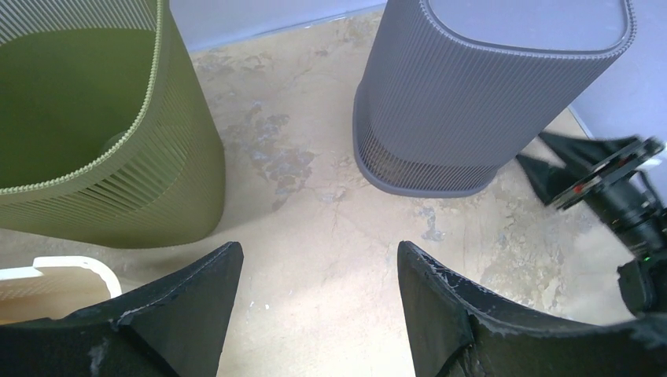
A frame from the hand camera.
the green bin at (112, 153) forward offset from the gripper tips along the approach axis: 8.7 cm
viewer distance to the grey container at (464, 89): 32.2 cm
end effector lateral offset to the green bin: left by 14.3 cm
